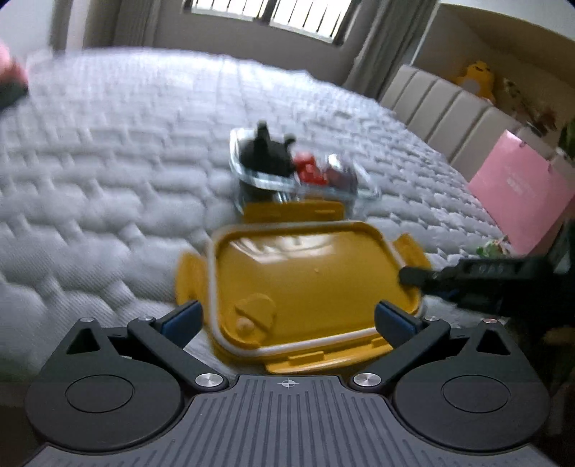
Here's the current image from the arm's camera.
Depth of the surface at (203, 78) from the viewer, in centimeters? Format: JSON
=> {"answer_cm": 88.6}
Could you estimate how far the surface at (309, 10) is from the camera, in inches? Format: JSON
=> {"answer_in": 63.1}
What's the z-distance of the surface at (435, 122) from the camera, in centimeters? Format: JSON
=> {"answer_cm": 106.0}
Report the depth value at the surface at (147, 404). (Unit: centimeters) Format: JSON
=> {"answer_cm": 4.8}
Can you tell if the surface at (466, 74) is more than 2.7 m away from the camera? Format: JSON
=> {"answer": false}
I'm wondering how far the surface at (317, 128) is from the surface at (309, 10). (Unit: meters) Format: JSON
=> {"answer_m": 1.818}
